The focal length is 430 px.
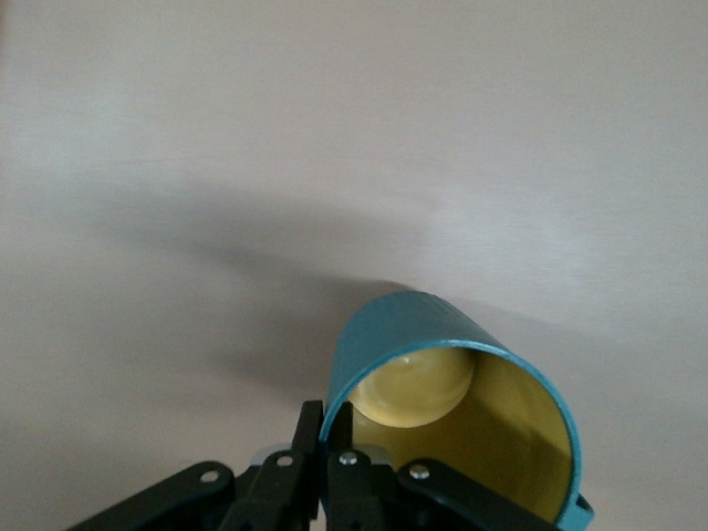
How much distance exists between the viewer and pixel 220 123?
0.824 ft

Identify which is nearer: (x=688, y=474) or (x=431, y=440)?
(x=431, y=440)

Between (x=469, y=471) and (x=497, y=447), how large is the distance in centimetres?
1.6

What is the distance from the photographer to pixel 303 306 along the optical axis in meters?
0.257

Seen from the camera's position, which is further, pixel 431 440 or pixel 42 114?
pixel 42 114

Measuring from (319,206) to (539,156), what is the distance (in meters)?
0.128

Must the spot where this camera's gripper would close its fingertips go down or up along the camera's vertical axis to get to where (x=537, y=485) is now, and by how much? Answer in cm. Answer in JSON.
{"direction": "down", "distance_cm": 1.8}

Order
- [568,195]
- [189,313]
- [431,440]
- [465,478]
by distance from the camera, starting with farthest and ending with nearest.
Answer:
1. [189,313]
2. [568,195]
3. [431,440]
4. [465,478]

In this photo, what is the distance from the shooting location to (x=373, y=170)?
0.811 ft

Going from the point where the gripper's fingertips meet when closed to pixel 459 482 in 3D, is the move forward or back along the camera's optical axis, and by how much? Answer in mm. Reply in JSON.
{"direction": "back", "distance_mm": 60}

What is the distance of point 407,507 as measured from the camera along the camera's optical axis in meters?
0.106

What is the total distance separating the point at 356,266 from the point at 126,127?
6.36 inches

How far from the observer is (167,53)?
0.250 meters

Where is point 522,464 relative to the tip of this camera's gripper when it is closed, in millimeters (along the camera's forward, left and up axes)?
(0, -75, -16)

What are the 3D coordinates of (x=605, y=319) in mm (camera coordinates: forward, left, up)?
(245, -143, -30)

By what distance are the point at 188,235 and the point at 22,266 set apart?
11.1 centimetres

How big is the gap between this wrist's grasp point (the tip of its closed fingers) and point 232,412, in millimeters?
125

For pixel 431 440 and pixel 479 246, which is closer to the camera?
pixel 431 440

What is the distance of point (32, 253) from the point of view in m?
0.266

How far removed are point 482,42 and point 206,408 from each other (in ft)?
0.890

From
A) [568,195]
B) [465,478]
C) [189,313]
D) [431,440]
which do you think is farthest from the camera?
[189,313]

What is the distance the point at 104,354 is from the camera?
0.880 ft

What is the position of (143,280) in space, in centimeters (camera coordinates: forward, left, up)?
(26.3, 13.2, -0.8)

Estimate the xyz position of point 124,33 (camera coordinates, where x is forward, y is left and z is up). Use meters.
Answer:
(0.251, 0.138, 0.138)

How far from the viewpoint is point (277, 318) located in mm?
258

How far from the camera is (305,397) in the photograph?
261mm

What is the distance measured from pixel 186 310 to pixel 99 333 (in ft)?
0.197
